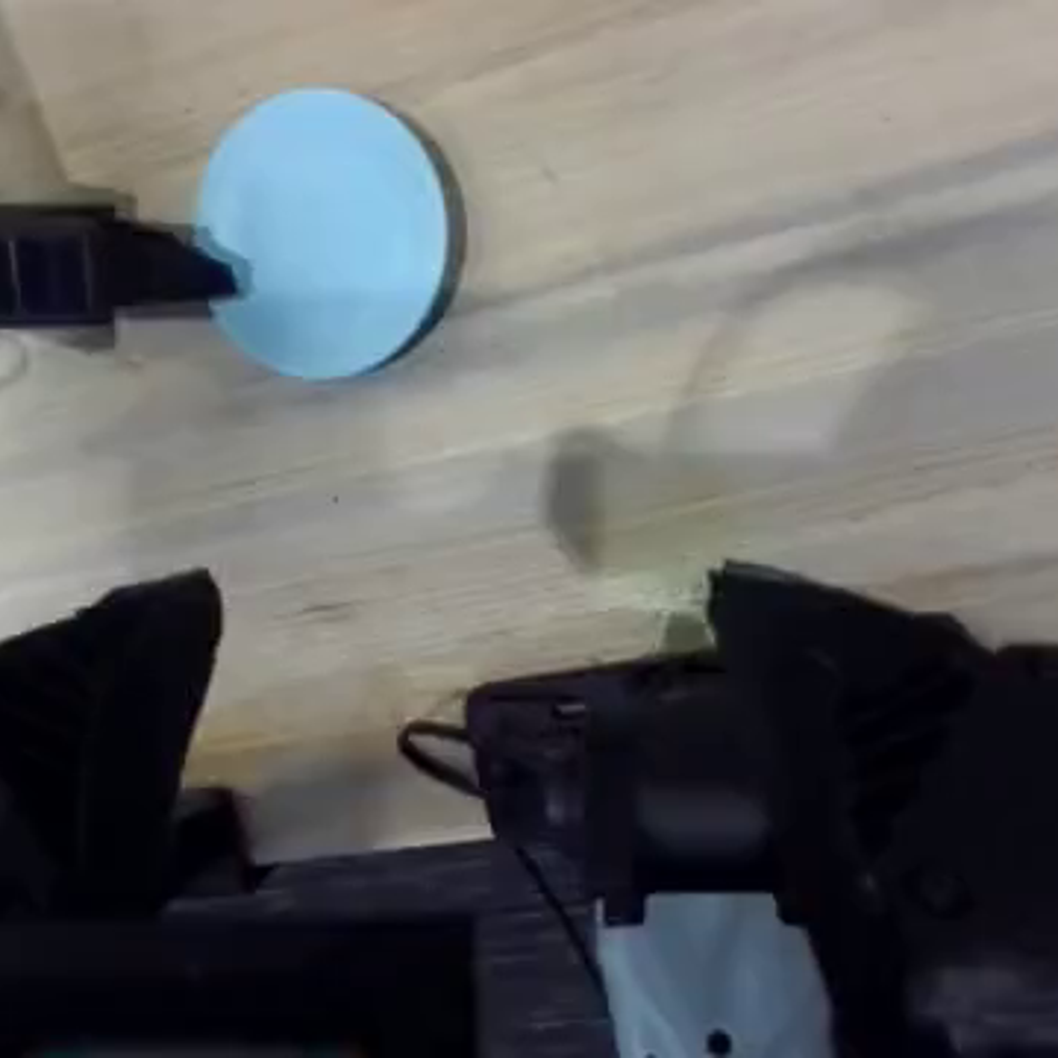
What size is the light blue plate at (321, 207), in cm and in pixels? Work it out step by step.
Real span ≈ 11.4 cm
Edges: (324, 89), (324, 377)
Apparent span = 377 - 89 = 288 px
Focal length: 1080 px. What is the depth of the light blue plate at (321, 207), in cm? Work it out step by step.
Distance = focal length × real span / apparent span = 1080 × 11.4 / 288 = 42.8 cm
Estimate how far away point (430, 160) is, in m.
0.423
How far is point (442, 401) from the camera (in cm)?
44.5
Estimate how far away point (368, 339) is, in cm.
43.9
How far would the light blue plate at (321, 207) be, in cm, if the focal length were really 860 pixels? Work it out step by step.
Distance = focal length × real span / apparent span = 860 × 11.4 / 288 = 34.0 cm
